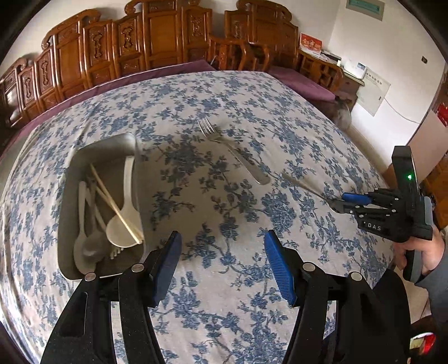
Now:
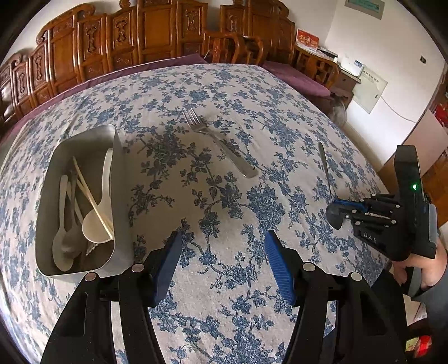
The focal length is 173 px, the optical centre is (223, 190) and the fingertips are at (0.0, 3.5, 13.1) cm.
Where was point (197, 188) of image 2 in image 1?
[215, 195]
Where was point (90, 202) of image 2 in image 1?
[112, 208]
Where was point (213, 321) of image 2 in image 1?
[233, 317]
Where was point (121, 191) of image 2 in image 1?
[143, 197]
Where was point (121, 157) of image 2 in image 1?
[140, 165]
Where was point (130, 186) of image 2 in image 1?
[151, 192]
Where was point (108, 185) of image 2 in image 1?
[130, 191]
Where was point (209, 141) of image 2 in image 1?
[224, 150]
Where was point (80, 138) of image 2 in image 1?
[100, 146]
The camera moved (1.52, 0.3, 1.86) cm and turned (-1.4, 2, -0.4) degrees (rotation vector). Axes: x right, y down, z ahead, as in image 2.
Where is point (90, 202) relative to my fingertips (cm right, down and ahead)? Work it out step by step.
Same point in image 1: (112, 208)
Lens distortion: too large to triangulate
Depth ~ 17.1 cm
Right of the camera ~ -17.0 cm
Down from the camera ~ 1.6 cm
From the fingertips = (right, down, depth) - fingertips = (-17.0, 1.6, 17.1) - (0.0, 3.5, 13.1) = (-17.0, -1.9, 4.0) cm
Between the fingers? no
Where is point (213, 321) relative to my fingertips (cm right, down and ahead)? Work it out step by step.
Same point in image 1: (233, 317)
Lens distortion: too large to triangulate
Depth ~ 13.9 cm
Right of the camera ~ -1.1 cm
Down from the camera ~ 13.5 cm
From the fingertips = (right, down, depth) - fingertips = (-1.1, 13.5, 13.9) - (0.0, 3.5, 13.1) = (-1.1, 10.0, 0.8) cm
Between the fingers? no
